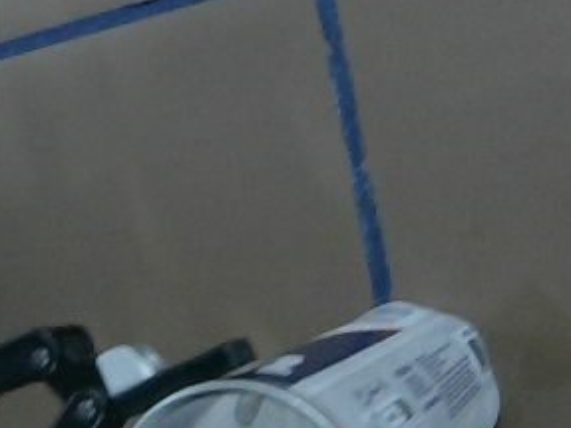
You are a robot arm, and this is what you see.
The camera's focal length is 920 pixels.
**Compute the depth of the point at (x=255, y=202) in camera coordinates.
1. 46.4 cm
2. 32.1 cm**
1. 46.4 cm

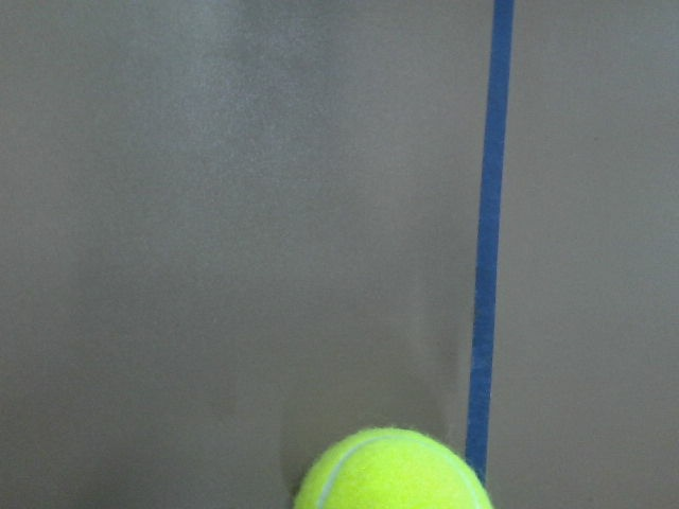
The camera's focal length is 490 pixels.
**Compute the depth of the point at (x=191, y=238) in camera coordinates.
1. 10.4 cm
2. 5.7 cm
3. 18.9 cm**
3. 18.9 cm

